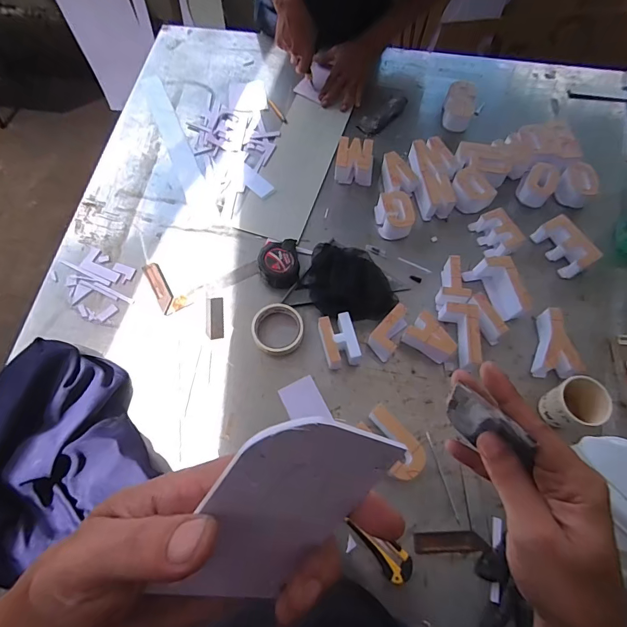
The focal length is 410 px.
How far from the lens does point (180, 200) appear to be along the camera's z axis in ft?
2.817

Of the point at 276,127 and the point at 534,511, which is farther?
the point at 276,127

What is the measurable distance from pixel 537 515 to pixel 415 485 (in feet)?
1.420

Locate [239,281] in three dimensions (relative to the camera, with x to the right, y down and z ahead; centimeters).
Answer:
(-14.2, -6.3, 78.3)

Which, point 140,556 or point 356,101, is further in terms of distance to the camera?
point 356,101

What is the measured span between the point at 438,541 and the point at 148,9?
6.962ft

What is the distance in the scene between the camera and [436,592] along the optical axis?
59.2 centimetres

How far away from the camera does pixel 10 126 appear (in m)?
2.005

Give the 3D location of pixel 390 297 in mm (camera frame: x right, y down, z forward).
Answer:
(144, -31, 766)

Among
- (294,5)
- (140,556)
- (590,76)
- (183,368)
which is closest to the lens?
(140,556)

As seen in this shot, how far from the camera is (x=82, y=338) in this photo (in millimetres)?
737

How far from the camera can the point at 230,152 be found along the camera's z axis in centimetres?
91.3

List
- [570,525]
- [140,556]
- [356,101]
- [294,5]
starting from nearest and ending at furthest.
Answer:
[140,556], [570,525], [294,5], [356,101]

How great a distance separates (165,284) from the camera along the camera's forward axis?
0.774 meters

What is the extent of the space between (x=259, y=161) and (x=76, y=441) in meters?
0.649

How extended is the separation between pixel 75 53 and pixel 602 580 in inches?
103.74

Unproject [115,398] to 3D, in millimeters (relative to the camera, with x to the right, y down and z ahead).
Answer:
(-320, 138, 659)

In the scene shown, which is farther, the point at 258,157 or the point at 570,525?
the point at 258,157

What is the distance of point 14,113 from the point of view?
6.729 feet

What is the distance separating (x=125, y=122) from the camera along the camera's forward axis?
3.101 ft

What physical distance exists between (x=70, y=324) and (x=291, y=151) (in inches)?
22.79

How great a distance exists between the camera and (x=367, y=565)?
60.0 centimetres

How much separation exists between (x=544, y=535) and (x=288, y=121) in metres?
0.950
